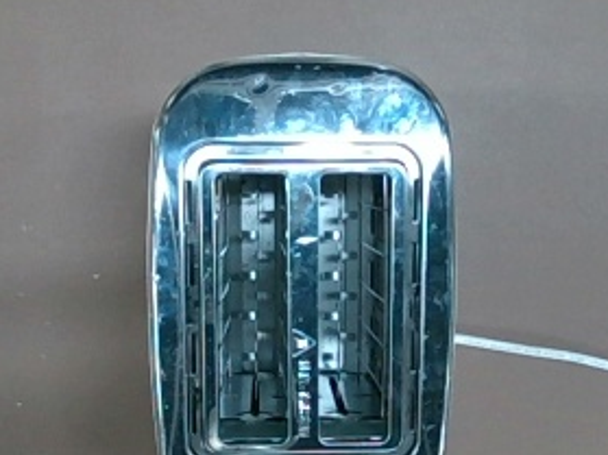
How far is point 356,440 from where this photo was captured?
1.421ft

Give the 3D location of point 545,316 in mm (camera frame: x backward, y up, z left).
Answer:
(-612, -66, -176)

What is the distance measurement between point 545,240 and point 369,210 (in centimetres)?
17.8

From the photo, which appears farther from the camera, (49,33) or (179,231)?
(49,33)

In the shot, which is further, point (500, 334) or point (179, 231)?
point (500, 334)

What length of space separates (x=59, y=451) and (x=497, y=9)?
1.456ft

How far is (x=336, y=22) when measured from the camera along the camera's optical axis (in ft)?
1.95

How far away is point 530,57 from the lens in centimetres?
60.0

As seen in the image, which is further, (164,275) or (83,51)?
(83,51)

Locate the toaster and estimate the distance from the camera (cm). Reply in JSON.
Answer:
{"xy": [306, 303], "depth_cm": 42.5}

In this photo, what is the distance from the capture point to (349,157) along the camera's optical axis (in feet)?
1.37

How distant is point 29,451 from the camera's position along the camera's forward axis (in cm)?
60.3

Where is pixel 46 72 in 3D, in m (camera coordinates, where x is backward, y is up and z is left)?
(-0.588, 0.106, 0.177)

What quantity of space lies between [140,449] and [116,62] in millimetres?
277

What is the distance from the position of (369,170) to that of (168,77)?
8.89 inches

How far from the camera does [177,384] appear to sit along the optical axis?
0.43 m

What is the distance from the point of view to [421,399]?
17.05 inches

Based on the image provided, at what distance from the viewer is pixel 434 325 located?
0.43 m
